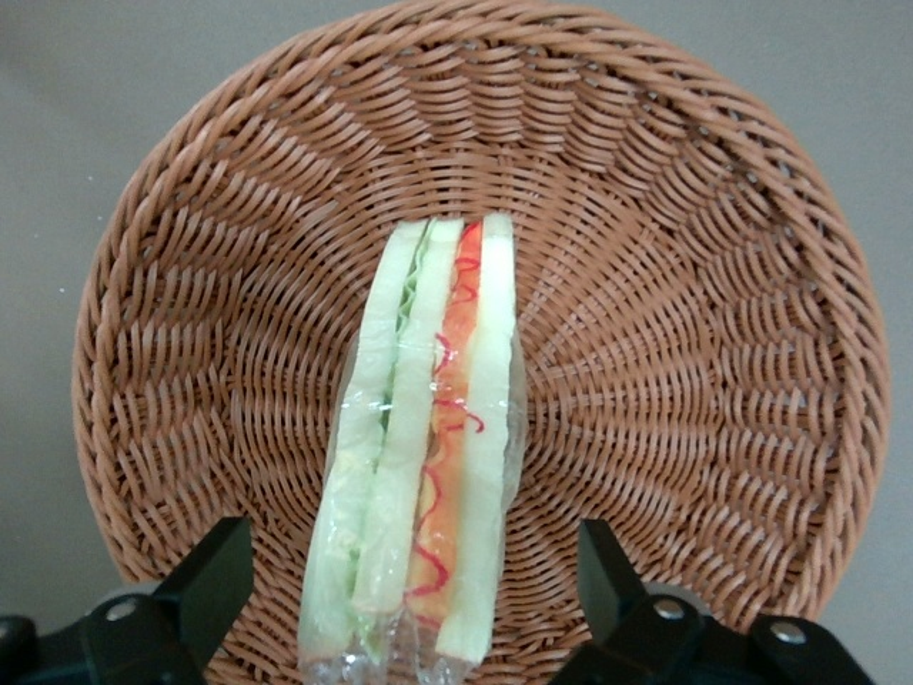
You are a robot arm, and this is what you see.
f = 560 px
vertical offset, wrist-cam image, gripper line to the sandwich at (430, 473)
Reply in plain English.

The end-effector-frame vertical offset from the gripper line to the sandwich at (430, 473) comes out to 2.1 cm up.

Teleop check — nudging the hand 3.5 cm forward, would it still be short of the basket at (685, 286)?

Yes.

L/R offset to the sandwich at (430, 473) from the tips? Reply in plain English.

With respect to the gripper tips, the lateral displacement of the sandwich at (430, 473) is 0.4 cm to the right.

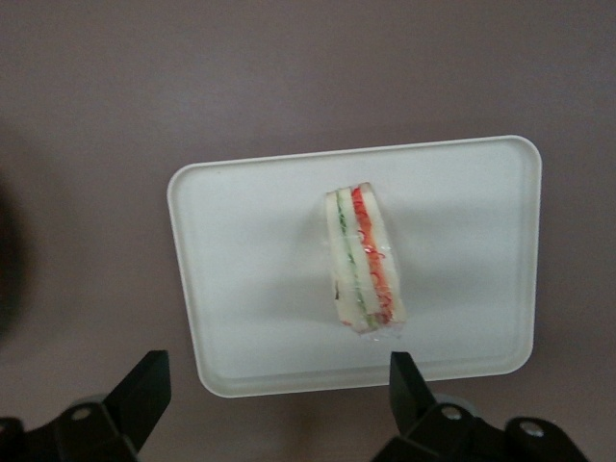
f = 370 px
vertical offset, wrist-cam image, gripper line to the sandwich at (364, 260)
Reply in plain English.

The end-effector-frame vertical offset from the gripper line to the sandwich at (364, 260) comes out to 0.2 cm up.

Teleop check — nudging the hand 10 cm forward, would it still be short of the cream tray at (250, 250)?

Yes.

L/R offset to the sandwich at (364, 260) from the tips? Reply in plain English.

With respect to the gripper tips, the lateral displacement of the sandwich at (364, 260) is 6.1 cm to the right.

